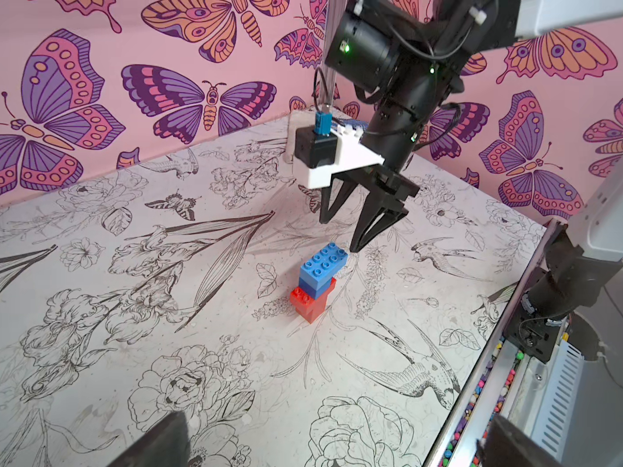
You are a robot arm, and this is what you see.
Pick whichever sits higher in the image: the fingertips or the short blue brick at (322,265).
the short blue brick at (322,265)
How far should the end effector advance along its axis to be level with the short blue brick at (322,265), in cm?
28.0 centimeters
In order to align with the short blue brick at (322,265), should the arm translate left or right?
left
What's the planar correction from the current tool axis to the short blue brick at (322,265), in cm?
2.0 centimeters to the left, 9.2 centimeters down
